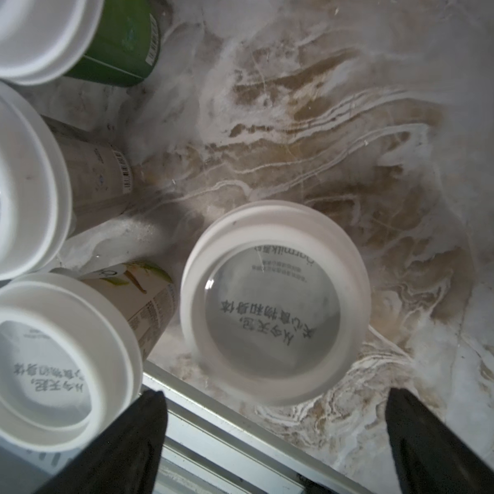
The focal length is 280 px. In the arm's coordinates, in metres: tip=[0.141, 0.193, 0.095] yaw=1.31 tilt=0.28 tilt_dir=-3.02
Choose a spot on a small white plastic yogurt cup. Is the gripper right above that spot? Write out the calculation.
Small white plastic yogurt cup: at (276, 306)
Going straight down, the gripper lands at: (282, 383)
Gap right in the image ≈ -0.003 m
Gap up in the image ≈ 0.027 m
Image right, in the arm's axes = (cos(yaw), sin(yaw)) = (cos(1.31), sin(1.31)) = (0.258, 0.966)
Image up, in the arm's axes = (-sin(yaw), cos(yaw)) = (-0.966, 0.258)
Move = gap right · image right + gap up · image up = -0.003 · (0.258, 0.966) + 0.027 · (-0.966, 0.258) = (-0.027, 0.004) m
Goal = tip + move = (0.141, 0.193) + (-0.027, 0.004) = (0.114, 0.197) m
Distance to move = √((-0.027)² + 0.004²) = 0.027 m
Lined up (within 0.02 m)? 0.027 ≥ 0.02, so no
